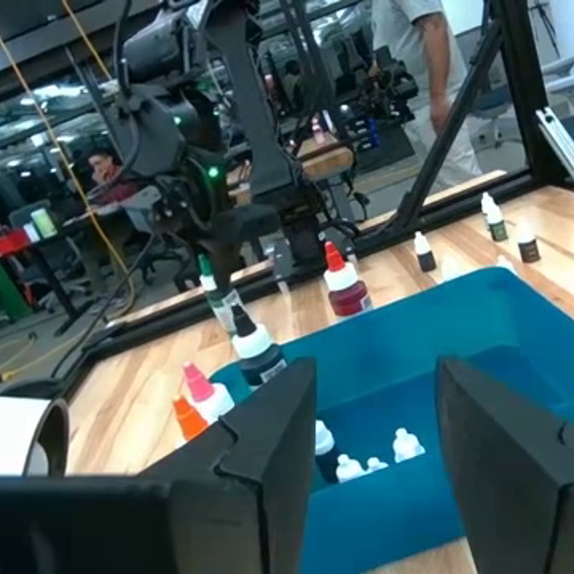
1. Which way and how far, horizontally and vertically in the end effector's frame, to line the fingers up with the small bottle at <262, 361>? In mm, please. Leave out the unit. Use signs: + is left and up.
[58, -106]
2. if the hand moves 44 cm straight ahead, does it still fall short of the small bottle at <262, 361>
No.
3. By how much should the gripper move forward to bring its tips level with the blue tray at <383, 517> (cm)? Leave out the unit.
11.4
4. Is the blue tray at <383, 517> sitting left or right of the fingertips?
right
